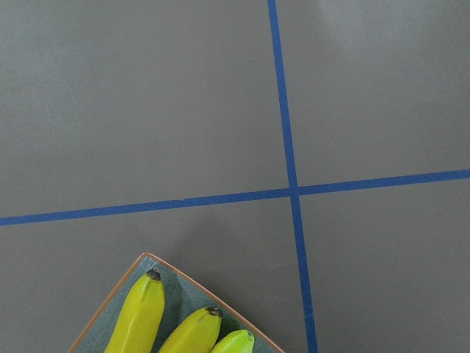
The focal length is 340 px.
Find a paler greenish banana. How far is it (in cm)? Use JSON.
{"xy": [239, 341], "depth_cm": 30.9}
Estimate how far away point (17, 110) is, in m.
0.464
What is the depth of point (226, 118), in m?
0.425
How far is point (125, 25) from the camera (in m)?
0.466
